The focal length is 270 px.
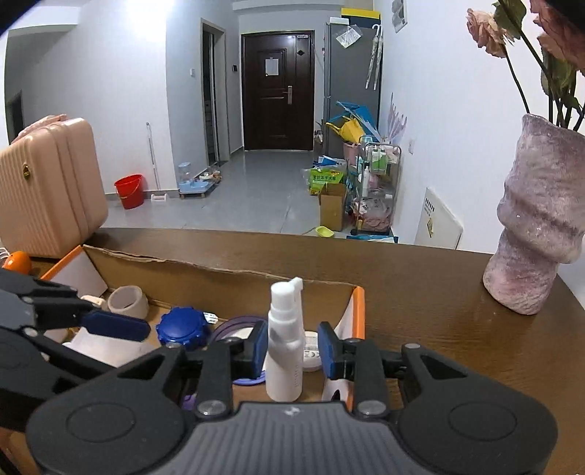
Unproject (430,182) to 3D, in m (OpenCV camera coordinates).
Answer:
(0.653, -0.378, 1.135)

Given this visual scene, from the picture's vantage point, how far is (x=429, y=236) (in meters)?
1.097

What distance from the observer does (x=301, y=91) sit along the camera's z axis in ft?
12.373

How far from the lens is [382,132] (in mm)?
2127

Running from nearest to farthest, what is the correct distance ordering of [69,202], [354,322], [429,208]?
[354,322], [69,202], [429,208]

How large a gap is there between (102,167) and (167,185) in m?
0.941

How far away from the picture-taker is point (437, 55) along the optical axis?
87.5 cm

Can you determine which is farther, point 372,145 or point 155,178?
point 155,178

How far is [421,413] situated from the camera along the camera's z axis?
2.12 inches

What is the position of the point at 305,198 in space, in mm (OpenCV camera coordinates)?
(114, -603, 2549)

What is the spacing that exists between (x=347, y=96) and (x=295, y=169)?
1.287 m

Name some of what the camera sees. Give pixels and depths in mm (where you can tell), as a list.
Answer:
- brown table [438,328]: 261 mm
- spray bottle [285,350]: 159 mm
- box [219,277]: 237 mm
- pink suitcase [47,186]

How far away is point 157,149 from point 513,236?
2867 millimetres

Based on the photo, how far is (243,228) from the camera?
209.0cm

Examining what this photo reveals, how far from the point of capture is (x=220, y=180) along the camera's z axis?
3067mm

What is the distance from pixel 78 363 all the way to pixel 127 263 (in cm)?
20.4

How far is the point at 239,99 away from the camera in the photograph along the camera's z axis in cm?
390.0

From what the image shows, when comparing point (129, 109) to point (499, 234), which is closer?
point (499, 234)
